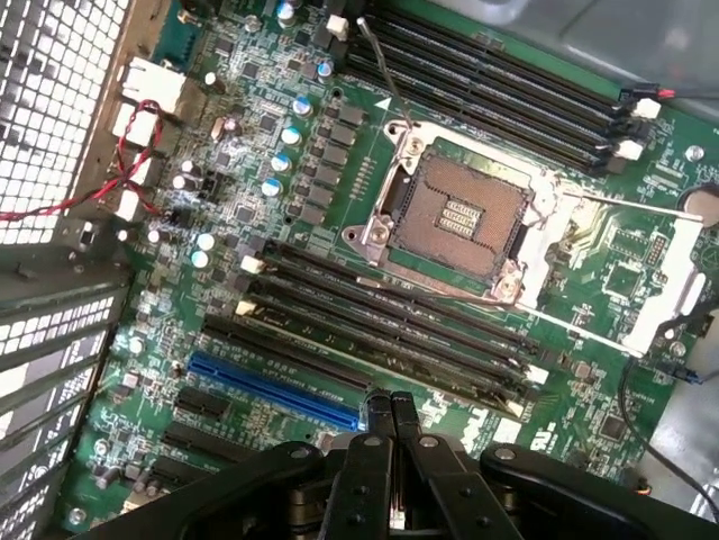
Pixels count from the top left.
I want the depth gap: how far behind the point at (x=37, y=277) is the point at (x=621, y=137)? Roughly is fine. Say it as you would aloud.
Four centimetres.
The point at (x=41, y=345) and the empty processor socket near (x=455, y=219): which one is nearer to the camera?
The point at (x=41, y=345).
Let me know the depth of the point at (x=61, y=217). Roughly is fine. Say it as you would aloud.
Eighteen centimetres.
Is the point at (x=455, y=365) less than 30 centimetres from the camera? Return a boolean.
True
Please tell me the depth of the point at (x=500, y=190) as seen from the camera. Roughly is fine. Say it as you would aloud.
Twenty-two centimetres.
